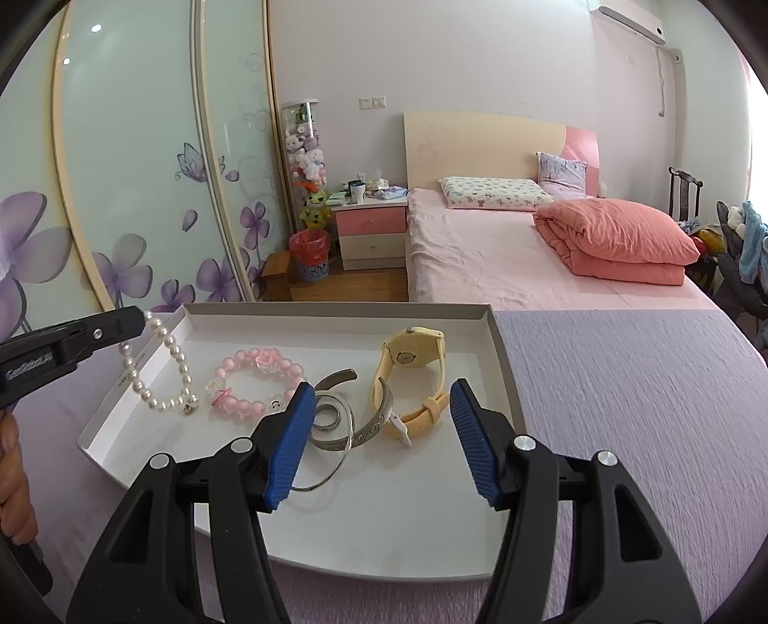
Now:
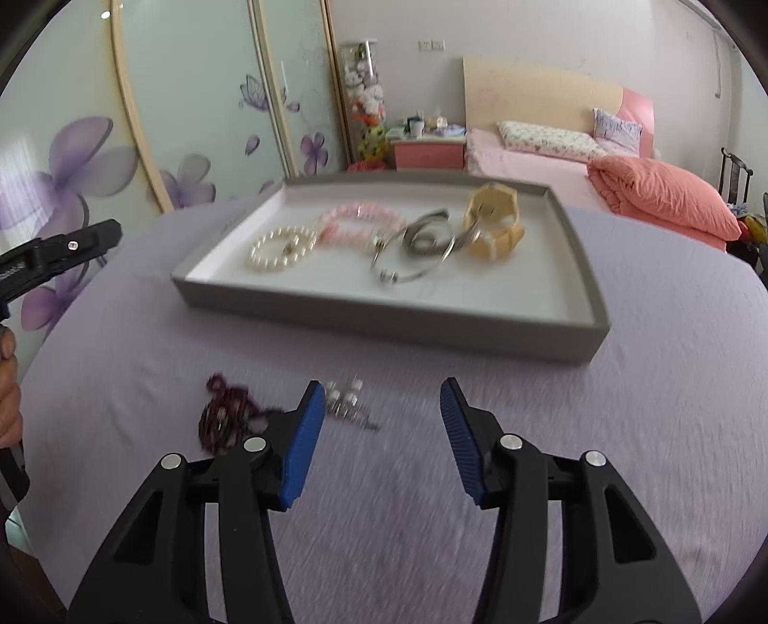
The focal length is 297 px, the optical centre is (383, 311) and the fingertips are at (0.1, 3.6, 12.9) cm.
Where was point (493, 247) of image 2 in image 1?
[406, 436]
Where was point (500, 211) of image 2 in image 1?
[424, 357]
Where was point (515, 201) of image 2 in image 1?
[442, 346]
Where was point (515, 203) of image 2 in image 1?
[441, 348]
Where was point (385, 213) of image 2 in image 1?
[285, 367]
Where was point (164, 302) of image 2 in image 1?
[81, 459]
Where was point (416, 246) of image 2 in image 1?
[313, 439]
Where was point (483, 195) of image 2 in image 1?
[401, 341]
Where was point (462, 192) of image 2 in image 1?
[378, 325]
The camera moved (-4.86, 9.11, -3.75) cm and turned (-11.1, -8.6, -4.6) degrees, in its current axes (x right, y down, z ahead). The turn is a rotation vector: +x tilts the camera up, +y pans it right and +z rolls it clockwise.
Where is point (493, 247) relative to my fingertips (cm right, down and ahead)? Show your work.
In image 1: (406, 436)
Lens distortion: too large to triangulate
Depth by eye ≈ 21.0 cm
Right of the camera ≈ 8.3 cm
Down from the camera ≈ -4.9 cm
From the fingertips = (right, down, depth) - fingertips = (8.3, -4.9, 21.0) - (0.1, 3.6, 12.9) = (8.2, -8.5, 8.1) cm
Between the fingers? no
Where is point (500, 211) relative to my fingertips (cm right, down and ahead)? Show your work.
In image 1: (424, 357)
Lens distortion: too large to triangulate
Depth by eye ≈ 25.6 cm
Right of the camera ≈ 11.2 cm
Down from the camera ≈ -9.6 cm
From the fingertips = (right, down, depth) - fingertips = (11.2, -9.6, 25.6) - (0.1, 3.6, 12.9) = (11.1, -13.2, 12.7) cm
Between the fingers? no
